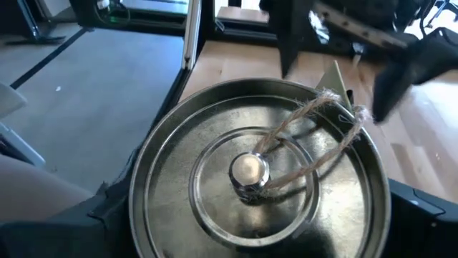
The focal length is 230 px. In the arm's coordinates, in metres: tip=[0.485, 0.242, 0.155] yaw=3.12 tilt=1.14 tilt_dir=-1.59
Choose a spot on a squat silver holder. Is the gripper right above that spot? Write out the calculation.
Squat silver holder: at (250, 172)
Spot straight below the gripper: (255, 168)
Error right in the picture ≈ -0.006 m
Error up in the picture ≈ -0.023 m
Picture right, in the arm's axes = (cos(yaw), sin(yaw)) = (cos(3.12), sin(3.12)) = (-1.000, 0.022)
Picture up, in the arm's axes = (-sin(yaw), cos(yaw)) = (-0.022, -1.000)
Move = error right × picture right + error up × picture up = -0.006 × (-1.000, 0.022) + (-0.023) × (-0.022, -1.000) = (0.007, 0.023) m
New position = tip + move = (0.485, 0.242) + (0.007, 0.023) = (0.492, 0.265) m
Distance to move = √(0.007² + 0.023²) = 0.024 m
Lined up (within 0.02 m)? 0.024 ≥ 0.02, so no
